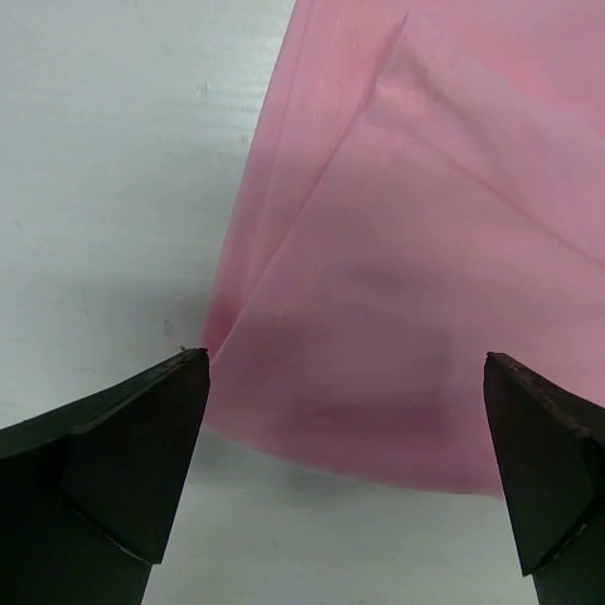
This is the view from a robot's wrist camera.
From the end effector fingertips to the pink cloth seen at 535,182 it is 9.0 centimeters.
